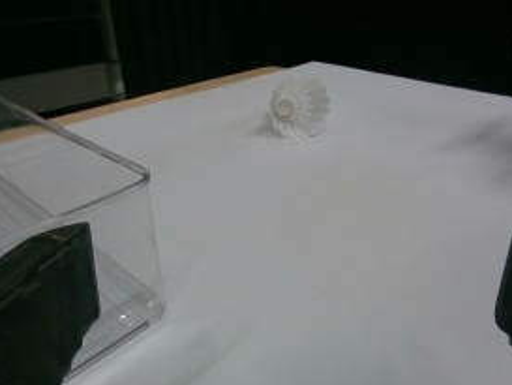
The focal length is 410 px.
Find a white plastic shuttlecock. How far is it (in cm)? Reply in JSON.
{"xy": [299, 100], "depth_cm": 41.8}
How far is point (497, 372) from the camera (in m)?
0.185
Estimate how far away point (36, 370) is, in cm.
6.8
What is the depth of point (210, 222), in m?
0.285
